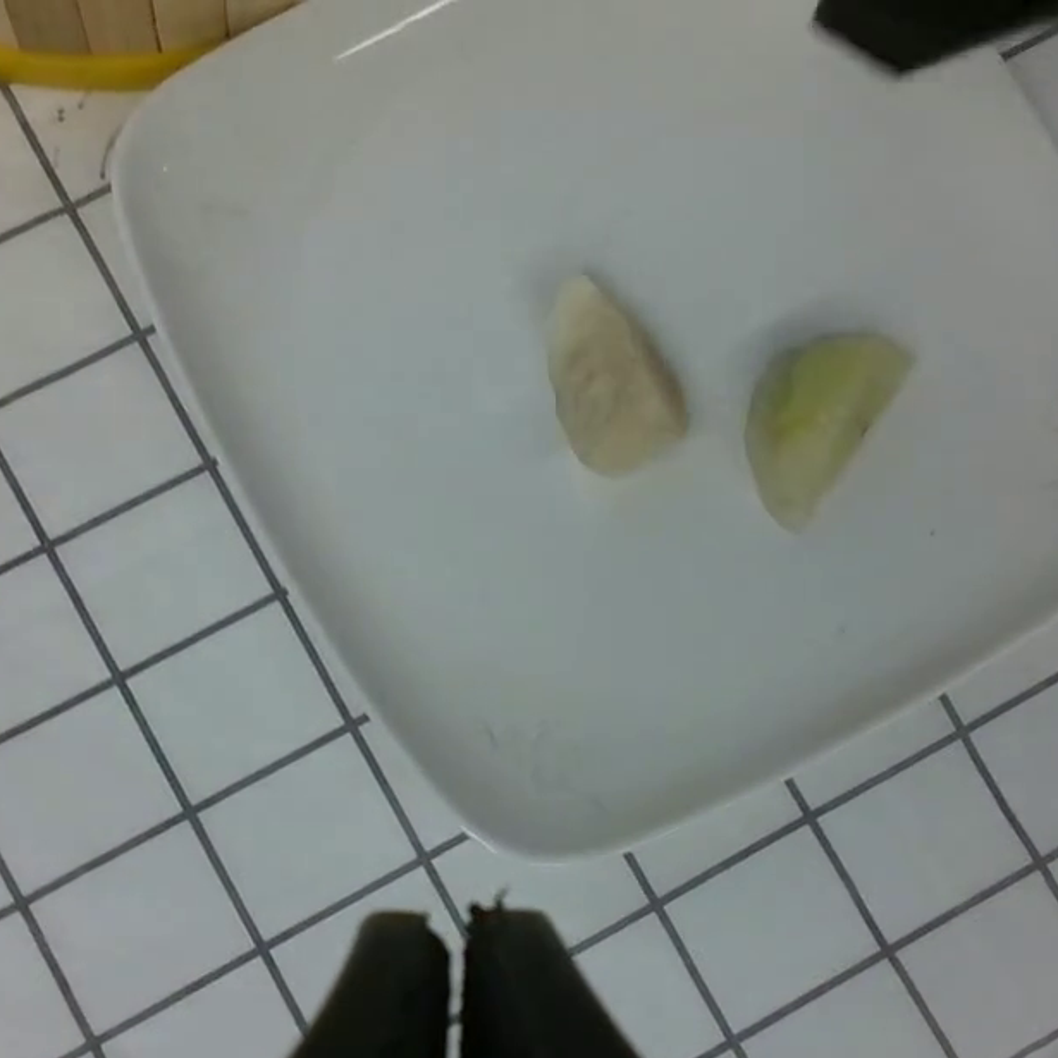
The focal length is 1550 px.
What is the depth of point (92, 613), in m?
0.403
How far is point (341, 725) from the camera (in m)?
0.404
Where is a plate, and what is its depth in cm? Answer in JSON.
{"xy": [613, 651], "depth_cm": 40.6}
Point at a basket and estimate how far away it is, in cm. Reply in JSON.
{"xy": [116, 62], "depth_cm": 40.9}
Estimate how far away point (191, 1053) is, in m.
0.387
